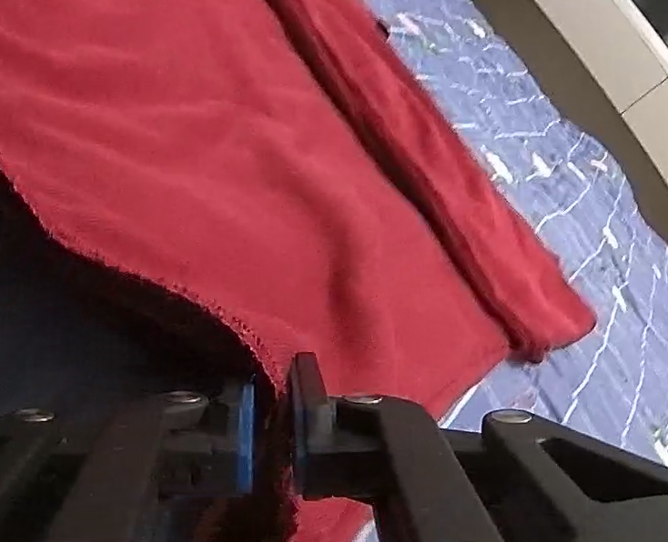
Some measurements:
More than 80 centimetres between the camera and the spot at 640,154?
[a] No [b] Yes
[b] Yes
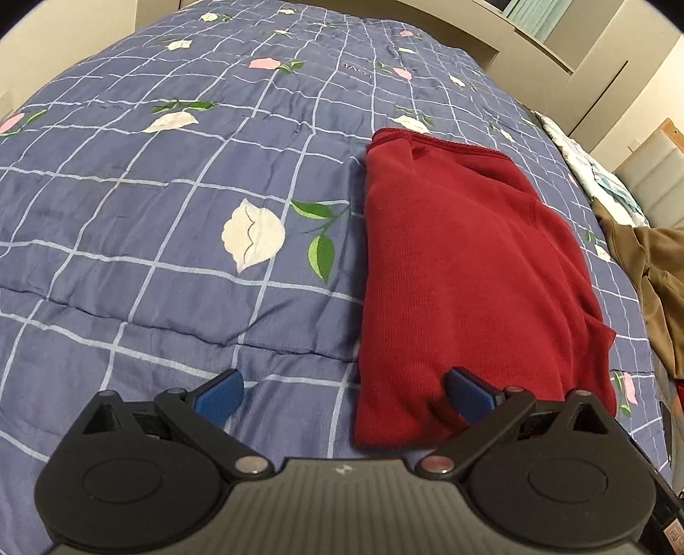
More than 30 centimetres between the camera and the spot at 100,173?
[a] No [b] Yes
[a] No
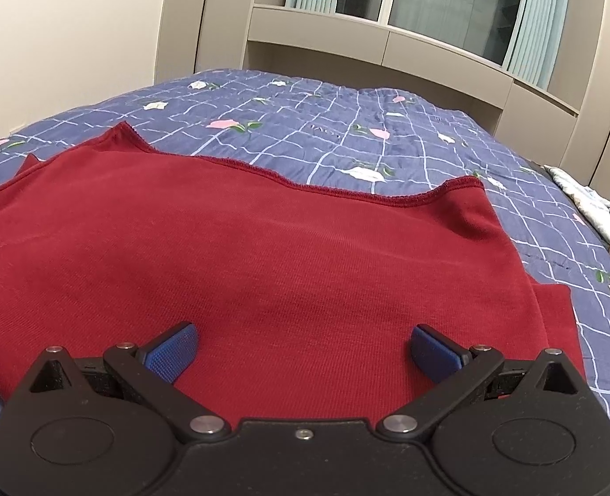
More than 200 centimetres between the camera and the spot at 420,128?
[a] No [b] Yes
[a] No
